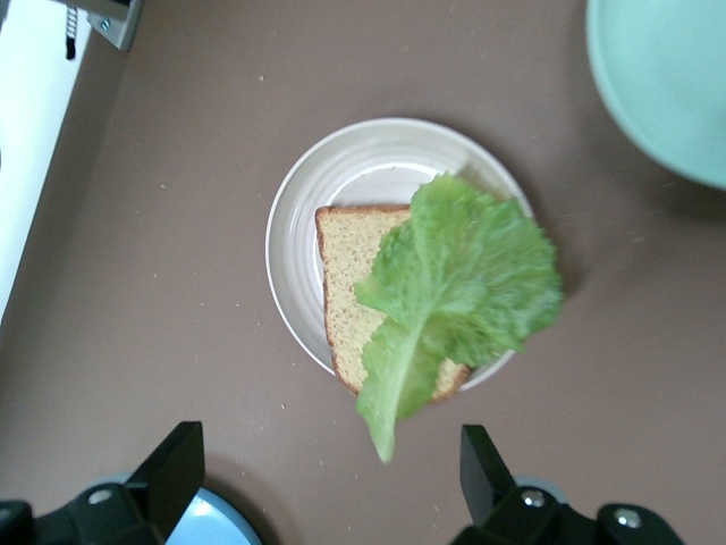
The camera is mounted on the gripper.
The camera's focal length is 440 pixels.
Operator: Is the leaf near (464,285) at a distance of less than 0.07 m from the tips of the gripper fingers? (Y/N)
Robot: N.
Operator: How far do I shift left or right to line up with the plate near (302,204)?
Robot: 3.5 cm to the left.
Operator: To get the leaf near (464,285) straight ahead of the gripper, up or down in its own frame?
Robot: Up.
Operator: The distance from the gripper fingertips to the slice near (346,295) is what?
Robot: Around 16.0 cm.
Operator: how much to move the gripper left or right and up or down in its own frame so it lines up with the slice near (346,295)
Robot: 0.2 cm to the left, then 2.6 cm up.
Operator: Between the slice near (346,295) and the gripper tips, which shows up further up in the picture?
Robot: The slice near (346,295).
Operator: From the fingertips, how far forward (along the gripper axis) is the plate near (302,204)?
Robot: Around 17.9 cm.
